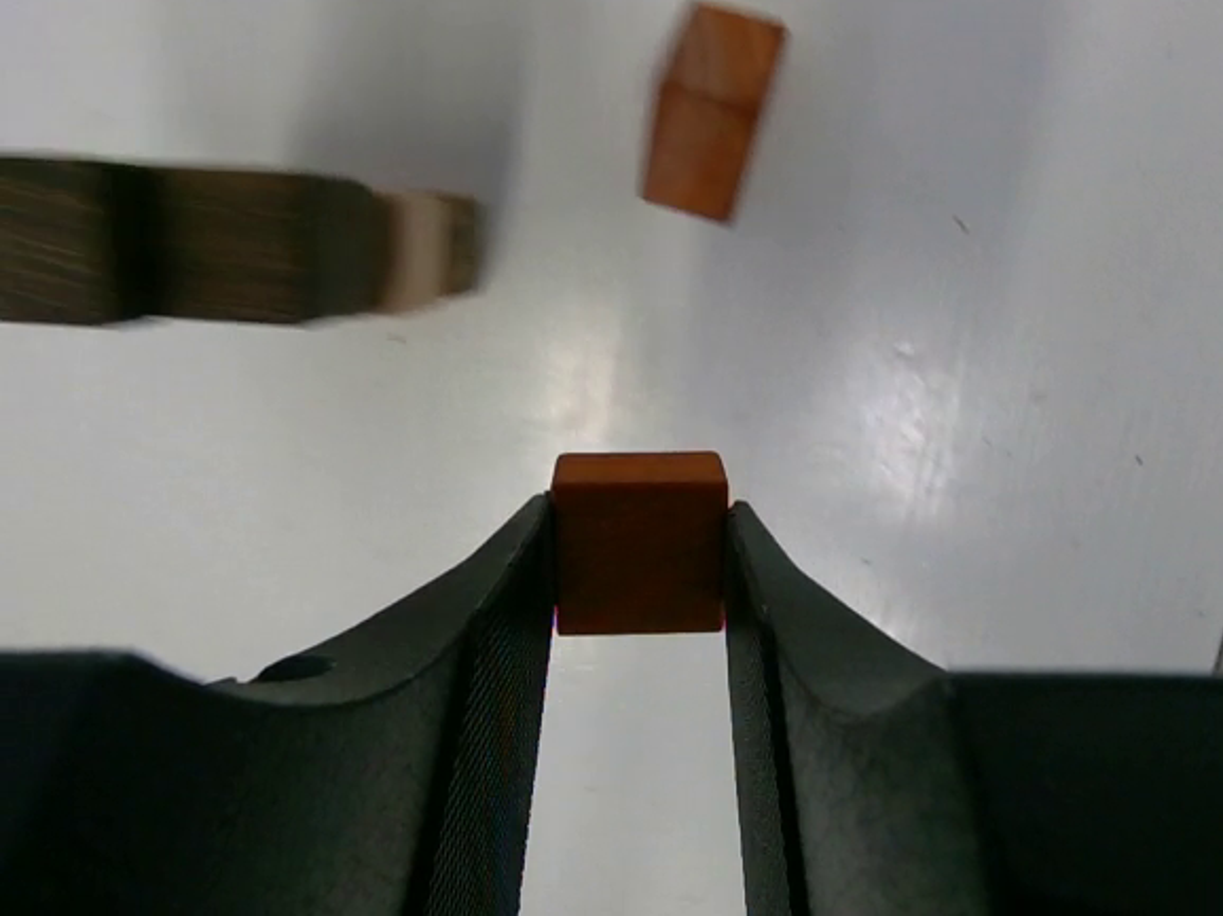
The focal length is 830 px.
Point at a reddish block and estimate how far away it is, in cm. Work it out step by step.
Pixel: (637, 515)
Edges: (638, 456), (642, 631)
Span in the image = sqrt((642 - 638)^2 + (631 - 456)^2) = 175 px
Actual span: about 3.1 cm
Depth = focal length * actual span / span in the image = 830 * 3.1 / 175 = 14.7 cm
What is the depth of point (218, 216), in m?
0.15
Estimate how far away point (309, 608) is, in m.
0.28
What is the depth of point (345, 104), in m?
0.24
